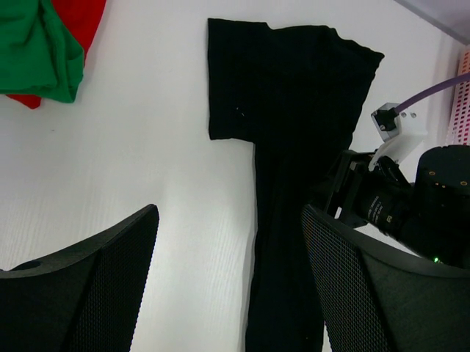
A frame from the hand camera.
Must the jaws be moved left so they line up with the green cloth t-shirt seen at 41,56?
Yes
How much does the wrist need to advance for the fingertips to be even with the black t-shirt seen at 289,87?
About 30.6 cm
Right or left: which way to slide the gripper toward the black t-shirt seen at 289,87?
Right
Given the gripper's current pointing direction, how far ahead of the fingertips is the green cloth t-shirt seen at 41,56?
About 19.3 cm
